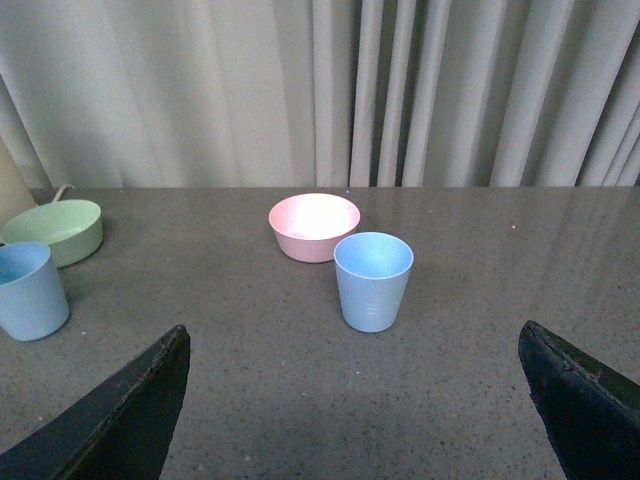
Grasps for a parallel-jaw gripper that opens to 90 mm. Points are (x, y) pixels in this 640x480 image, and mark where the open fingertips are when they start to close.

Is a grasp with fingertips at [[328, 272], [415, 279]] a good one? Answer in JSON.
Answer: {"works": true}

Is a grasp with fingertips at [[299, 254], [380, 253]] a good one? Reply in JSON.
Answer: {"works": false, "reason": "finger_hits_object"}

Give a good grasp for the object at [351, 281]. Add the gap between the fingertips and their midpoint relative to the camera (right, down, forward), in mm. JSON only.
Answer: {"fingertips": [[327, 272], [416, 279]], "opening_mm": 90, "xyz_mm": [52, 31, 404]}

